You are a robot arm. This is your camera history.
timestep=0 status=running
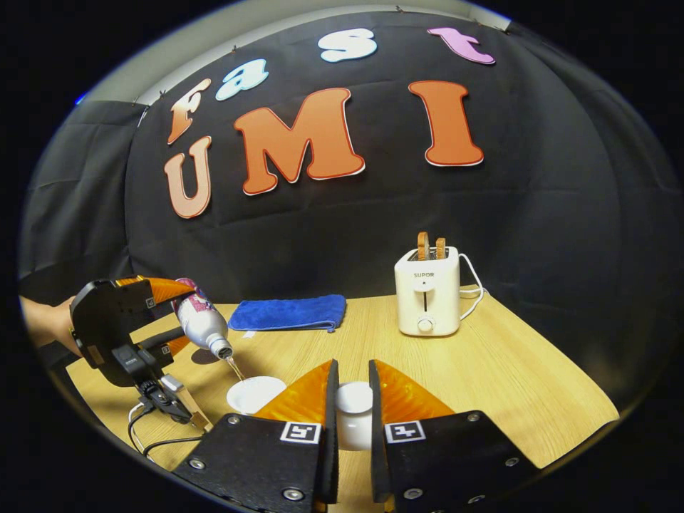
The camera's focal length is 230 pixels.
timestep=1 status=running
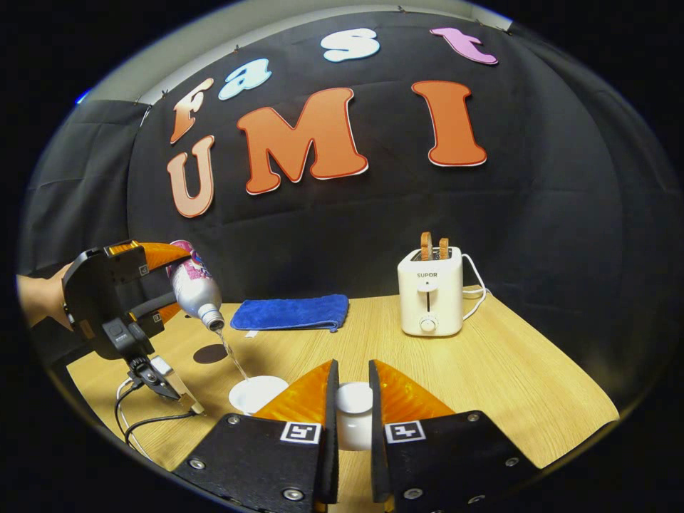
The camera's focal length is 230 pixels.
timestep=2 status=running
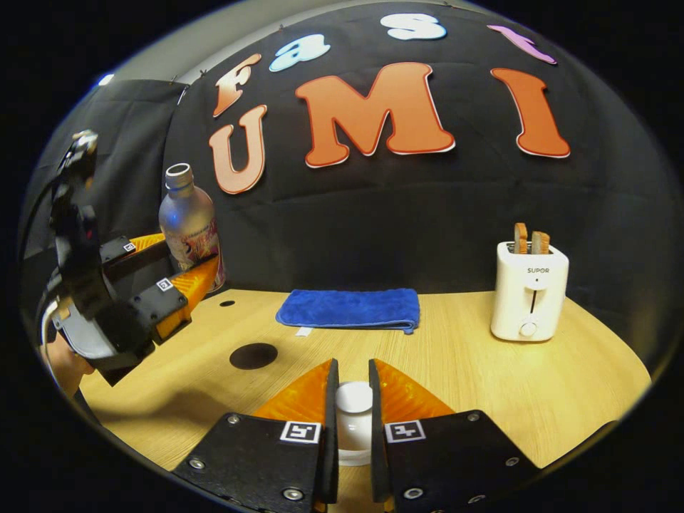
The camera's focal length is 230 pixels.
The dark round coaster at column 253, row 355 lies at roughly 0.355 metres from the camera.
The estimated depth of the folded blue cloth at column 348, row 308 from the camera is 0.502 metres.
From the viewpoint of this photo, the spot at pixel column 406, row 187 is 0.477 metres away.
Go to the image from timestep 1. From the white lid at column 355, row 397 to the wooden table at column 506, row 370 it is 0.275 metres.
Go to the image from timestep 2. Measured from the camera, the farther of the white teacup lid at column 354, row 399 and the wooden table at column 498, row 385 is the wooden table.
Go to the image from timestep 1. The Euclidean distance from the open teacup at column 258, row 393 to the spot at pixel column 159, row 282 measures 0.936 metres.
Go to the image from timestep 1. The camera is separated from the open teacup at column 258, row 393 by 0.206 metres.
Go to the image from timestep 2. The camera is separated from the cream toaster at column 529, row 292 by 0.242 metres.
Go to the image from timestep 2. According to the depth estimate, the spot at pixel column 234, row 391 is 0.251 metres from the camera.
